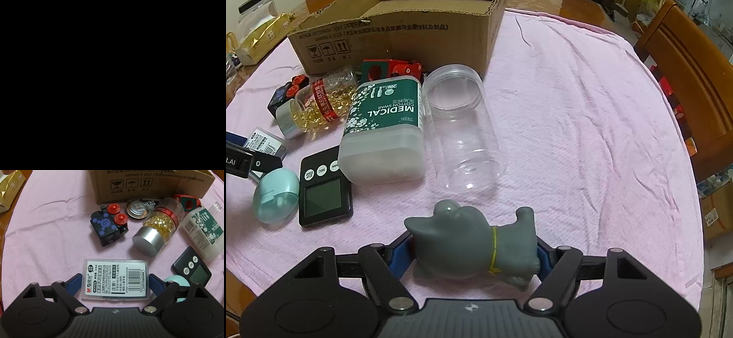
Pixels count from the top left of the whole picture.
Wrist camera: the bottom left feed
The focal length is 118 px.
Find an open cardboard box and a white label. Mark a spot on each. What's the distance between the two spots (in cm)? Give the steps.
Open cardboard box: at (148, 177), depth ~ 15.4 cm
White label: at (115, 279), depth ~ 13.9 cm
Gap in the image plane ~ 15.6 cm
Depth gap = 15.4 - 13.9 = 1.5 cm
Distance = sqrt(gap in the image plane**2 + depth gap**2) = sqrt(15.6**2 + 1.5**2) = 15.7 cm
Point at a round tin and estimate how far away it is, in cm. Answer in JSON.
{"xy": [137, 208], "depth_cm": 18.3}
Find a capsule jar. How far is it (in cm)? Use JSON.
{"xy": [157, 226], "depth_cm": 13.7}
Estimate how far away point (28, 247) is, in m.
0.168
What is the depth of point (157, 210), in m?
0.149
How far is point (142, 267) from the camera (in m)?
0.144
